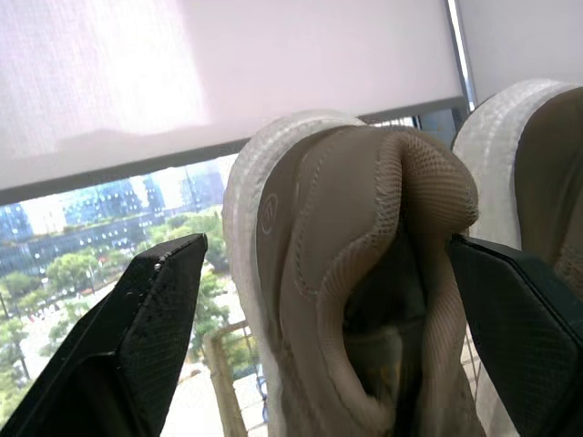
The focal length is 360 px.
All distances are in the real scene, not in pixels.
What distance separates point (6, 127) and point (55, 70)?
0.143m

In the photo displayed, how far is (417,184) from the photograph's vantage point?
0.086 meters

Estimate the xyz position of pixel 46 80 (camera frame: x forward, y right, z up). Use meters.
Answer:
(0.695, -0.483, 0.271)

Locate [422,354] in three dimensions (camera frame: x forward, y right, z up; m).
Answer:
(0.095, 0.034, -0.036)

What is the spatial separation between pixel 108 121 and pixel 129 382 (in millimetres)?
797

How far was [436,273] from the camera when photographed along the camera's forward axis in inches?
3.94

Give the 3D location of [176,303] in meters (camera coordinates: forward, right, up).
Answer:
(0.079, -0.026, -0.019)

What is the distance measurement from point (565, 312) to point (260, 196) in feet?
0.311

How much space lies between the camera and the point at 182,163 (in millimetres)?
786

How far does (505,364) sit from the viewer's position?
7.6cm

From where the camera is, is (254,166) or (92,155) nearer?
(254,166)

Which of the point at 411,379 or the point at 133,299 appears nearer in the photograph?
the point at 133,299

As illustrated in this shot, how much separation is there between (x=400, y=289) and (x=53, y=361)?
80 mm

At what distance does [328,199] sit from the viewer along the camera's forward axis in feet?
0.289

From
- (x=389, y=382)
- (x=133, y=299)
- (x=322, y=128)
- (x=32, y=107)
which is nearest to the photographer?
(x=133, y=299)

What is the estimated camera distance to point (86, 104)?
72.2cm

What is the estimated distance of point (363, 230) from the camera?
76mm

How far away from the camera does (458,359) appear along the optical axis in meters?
0.096

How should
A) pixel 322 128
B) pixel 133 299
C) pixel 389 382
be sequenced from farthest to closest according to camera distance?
pixel 322 128, pixel 389 382, pixel 133 299

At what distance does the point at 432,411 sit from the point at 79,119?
82.5 cm

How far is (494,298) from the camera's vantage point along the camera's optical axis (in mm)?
79

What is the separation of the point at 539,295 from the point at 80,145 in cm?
83.1

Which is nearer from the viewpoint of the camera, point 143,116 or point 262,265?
point 262,265
